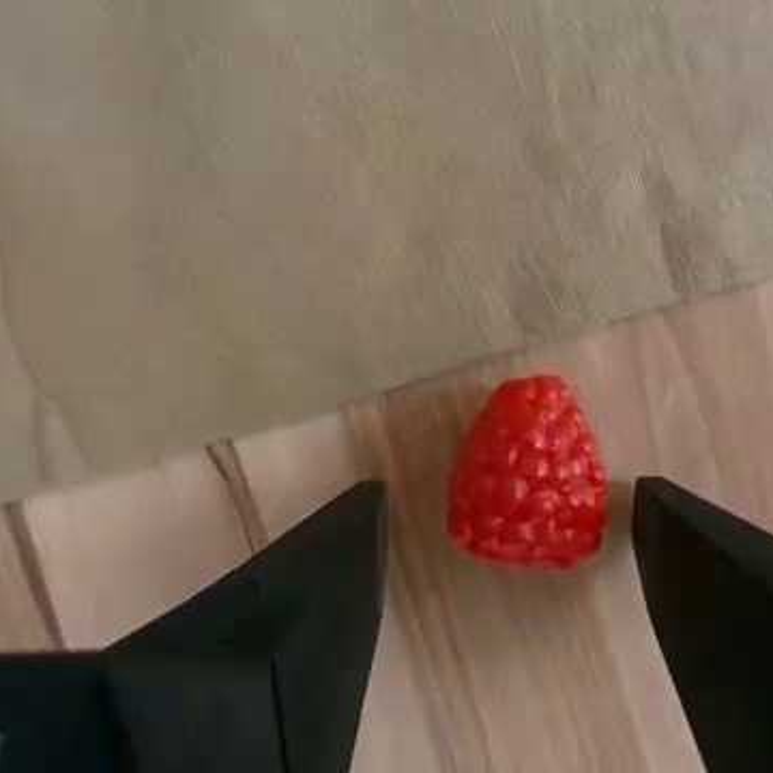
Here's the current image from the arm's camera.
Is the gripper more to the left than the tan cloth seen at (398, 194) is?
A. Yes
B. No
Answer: B.
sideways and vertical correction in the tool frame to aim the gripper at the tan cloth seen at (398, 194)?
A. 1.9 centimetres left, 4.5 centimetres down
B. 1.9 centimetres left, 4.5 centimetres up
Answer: B.
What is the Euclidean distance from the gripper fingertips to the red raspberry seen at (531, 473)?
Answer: 1.3 centimetres
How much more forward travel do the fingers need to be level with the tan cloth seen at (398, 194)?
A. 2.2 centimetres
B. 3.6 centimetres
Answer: A.
